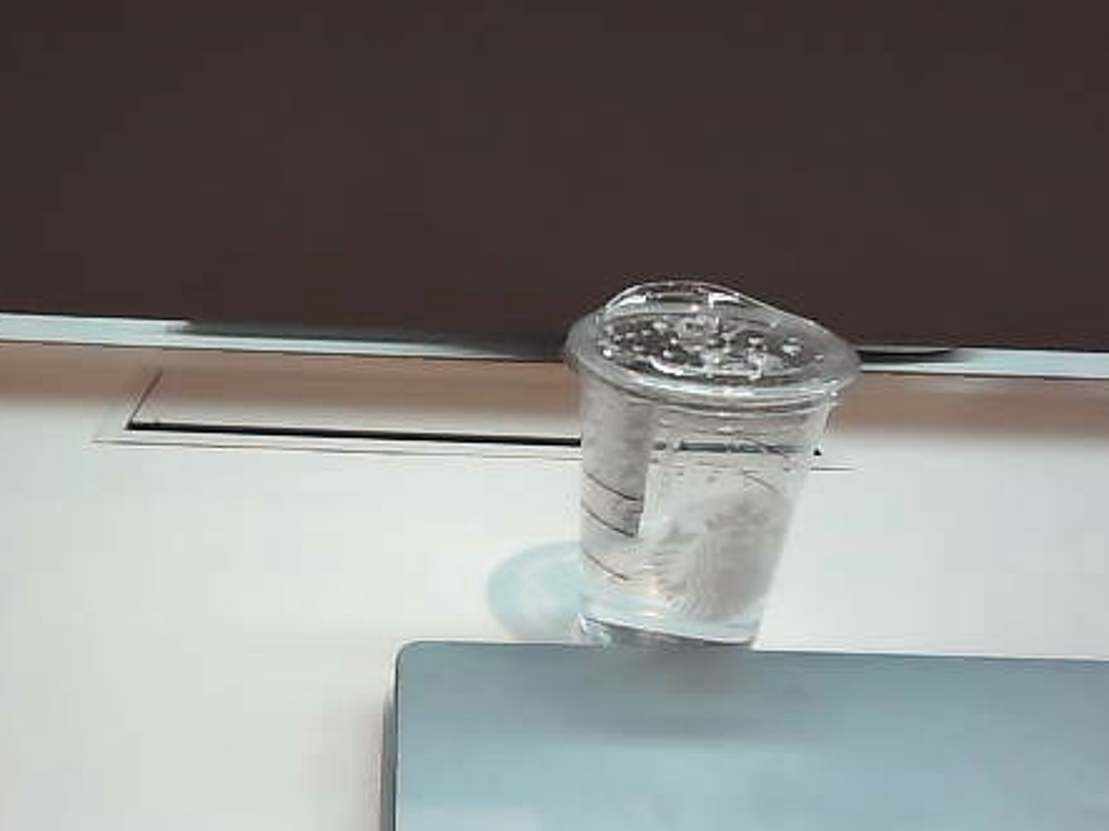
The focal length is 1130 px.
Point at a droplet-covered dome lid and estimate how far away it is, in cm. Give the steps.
Position in the image: (674, 339)
Edge pixels: (575, 330), (854, 355)
Size in the image = √((854 − 575)² + (355 − 330)²) = 280 px
Actual size ≈ 9.0 cm
Depth = focal length × actual size ÷ size in the image = 1130 × 9.0 ÷ 280 = 36.3 cm
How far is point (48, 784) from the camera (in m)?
0.354
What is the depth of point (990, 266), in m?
0.683
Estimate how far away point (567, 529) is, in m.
0.521
